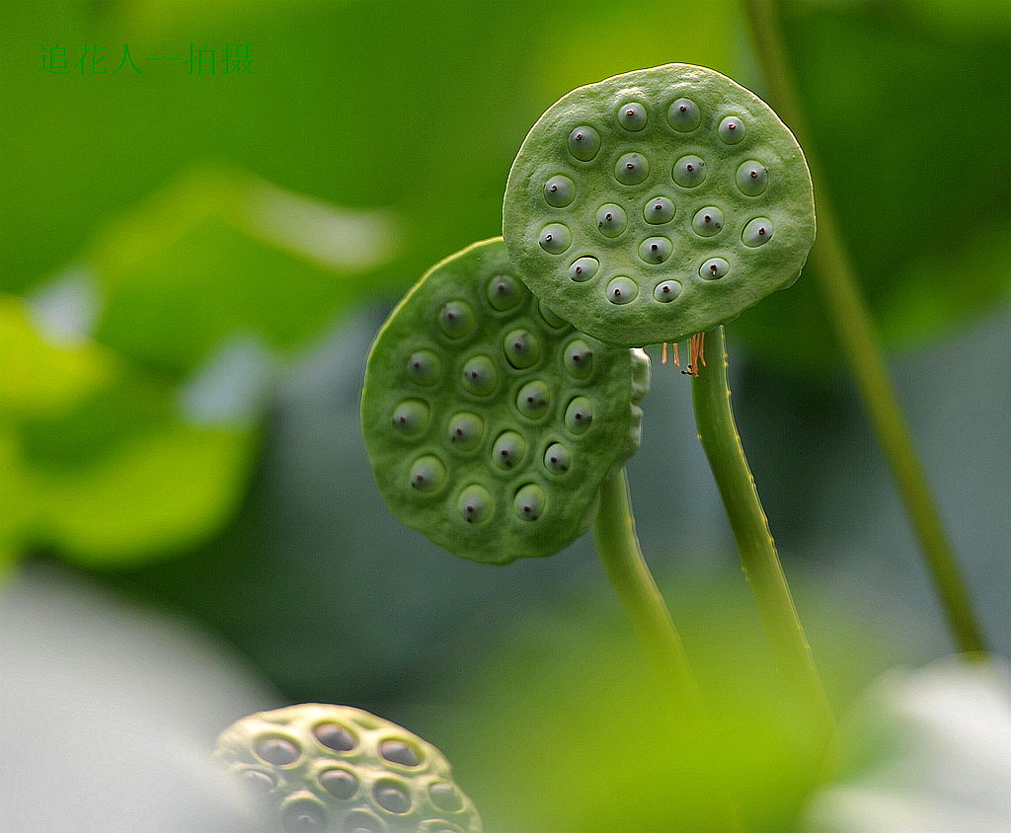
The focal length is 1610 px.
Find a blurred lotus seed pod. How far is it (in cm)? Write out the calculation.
Location: (496, 411)
Opposite edges: (440, 265), (547, 553)
Span in the image = √((547 − 440)² + (553 − 265)²) = 307 px
True span ≈ 9.9 cm
Depth = focal length × true span ÷ span in the image = 1610 × 9.9 ÷ 307 = 51.9 cm
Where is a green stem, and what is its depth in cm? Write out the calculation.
Location: (755, 533)
Opposite edges: (707, 336), (828, 730)
Span in the image = √((828 − 707)² + (730 − 336)²) = 412 px
True span ≈ 12.5 cm
Depth = focal length × true span ÷ span in the image = 1610 × 12.5 ÷ 412 = 48.8 cm
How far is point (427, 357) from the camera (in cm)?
51.9
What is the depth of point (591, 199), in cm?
48.1
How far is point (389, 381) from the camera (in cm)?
52.4
